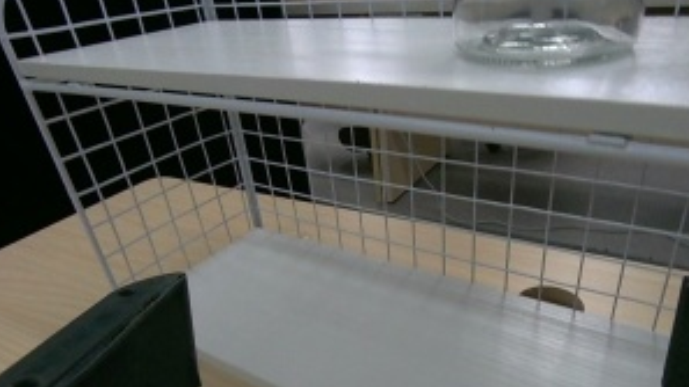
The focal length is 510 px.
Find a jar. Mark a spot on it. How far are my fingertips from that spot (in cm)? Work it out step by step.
Where the fingertips would meet: pixel (419, 296), depth ≈ 11.2 cm
Jar: pixel (546, 22), depth ≈ 16.2 cm
Forward = object depth - fingertip depth = 16.2 - 11.2 = 5.0 cm
Right of the fingertips ≈ 4.5 cm
Down from the fingertips ≈ -8.5 cm
Straight-line distance = √(forward² + right² + down²) = √(5.0² + 4.5² + (-8.5)²) = 10.8 cm
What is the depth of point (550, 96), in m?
0.14
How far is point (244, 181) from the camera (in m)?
0.47
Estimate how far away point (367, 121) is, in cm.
18.0
